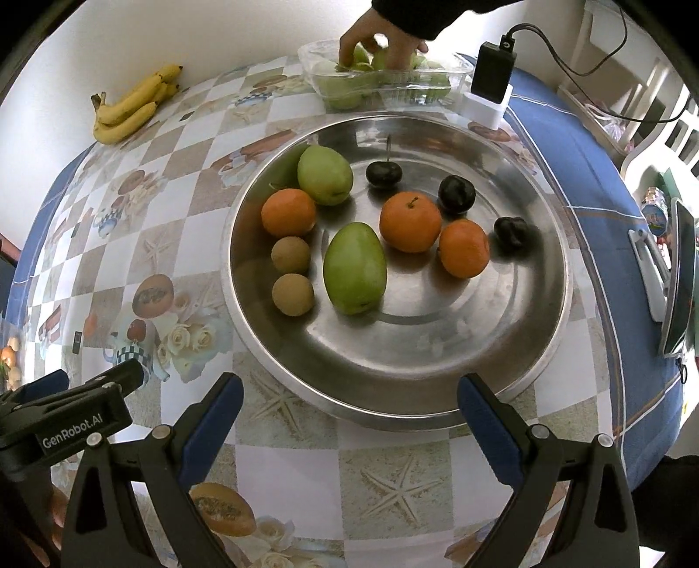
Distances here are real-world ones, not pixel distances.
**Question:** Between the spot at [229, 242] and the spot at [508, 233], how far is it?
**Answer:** ~18.6cm

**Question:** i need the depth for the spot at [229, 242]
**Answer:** ~15.2cm

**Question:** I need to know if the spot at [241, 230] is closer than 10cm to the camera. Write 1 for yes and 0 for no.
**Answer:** 0

